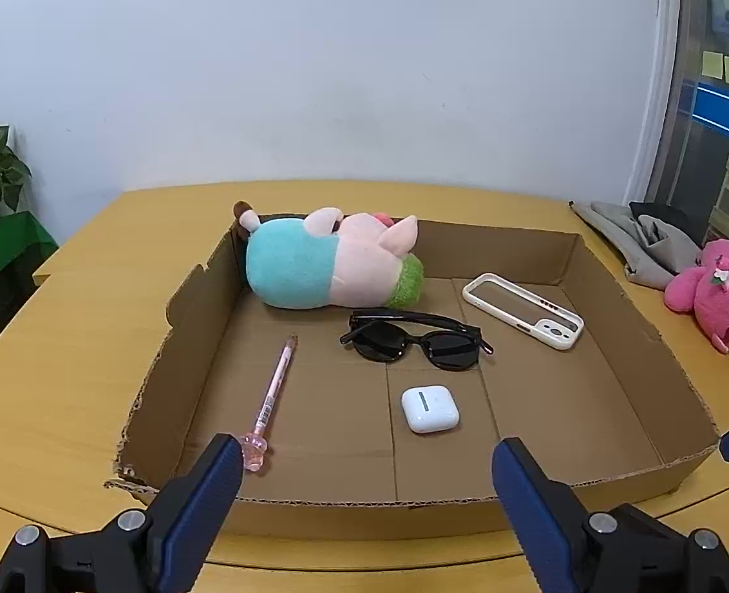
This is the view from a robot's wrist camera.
Q1. Estimate how far from the lens the point at (562, 408) is. Tell me briefly.
A1. Looks like 331 mm.

Q2. Which of the two, the point at (241, 138) or the point at (573, 383), is further from the camera? Tell me briefly.
A2. The more distant is the point at (241, 138).

Q3. Find the distance between the point at (84, 274) and the camera. Tell me briefly.
A3. Its depth is about 501 mm.

Q4. Find out if the point at (105, 231) is farther than 1100 mm from the camera
Write 1 for yes and 0 for no.
A4. 0

